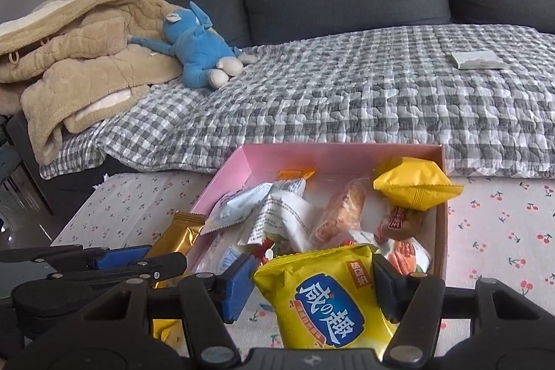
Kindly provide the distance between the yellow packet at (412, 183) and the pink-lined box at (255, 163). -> Approx. 23 cm.
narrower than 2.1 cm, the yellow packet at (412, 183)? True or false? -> False.
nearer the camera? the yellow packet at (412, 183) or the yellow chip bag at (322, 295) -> The yellow chip bag.
